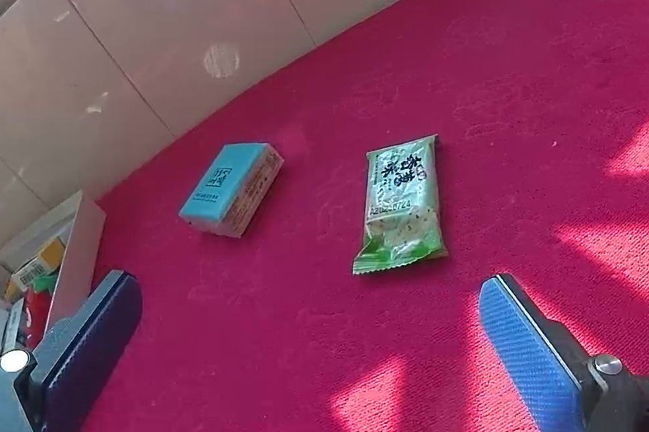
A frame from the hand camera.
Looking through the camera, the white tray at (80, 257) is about 341mm away.
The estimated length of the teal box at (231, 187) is 77mm.
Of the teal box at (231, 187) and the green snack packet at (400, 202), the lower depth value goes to the green snack packet.
